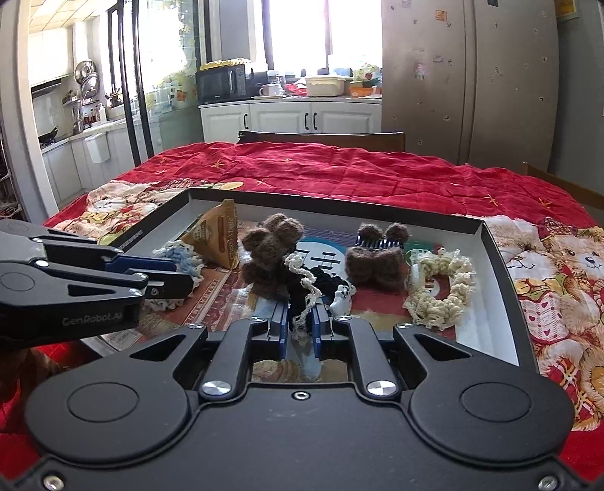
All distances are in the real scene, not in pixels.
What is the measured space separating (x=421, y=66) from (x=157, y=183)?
1.19m

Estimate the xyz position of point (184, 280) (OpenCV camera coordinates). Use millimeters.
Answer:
(-78, 28, 178)

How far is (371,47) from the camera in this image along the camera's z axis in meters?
1.67

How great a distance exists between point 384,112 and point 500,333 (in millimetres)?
1260

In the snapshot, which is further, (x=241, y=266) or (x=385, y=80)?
(x=385, y=80)

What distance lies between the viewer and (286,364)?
155mm

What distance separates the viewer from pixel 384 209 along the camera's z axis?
0.821ft

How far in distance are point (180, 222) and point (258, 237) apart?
152mm

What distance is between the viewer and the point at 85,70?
2362 mm

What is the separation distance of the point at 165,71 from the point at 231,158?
1.81m

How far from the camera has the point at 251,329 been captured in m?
0.09

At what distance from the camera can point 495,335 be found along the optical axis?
145 millimetres

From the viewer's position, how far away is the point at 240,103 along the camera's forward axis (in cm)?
176.6

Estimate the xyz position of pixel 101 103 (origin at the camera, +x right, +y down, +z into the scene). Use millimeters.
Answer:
(-2652, -1788, 2728)

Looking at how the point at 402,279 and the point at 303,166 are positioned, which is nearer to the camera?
the point at 402,279

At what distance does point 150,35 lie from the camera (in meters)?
1.41

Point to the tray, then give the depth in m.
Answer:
[497, 267], 0.177 m

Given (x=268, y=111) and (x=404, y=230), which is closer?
(x=404, y=230)
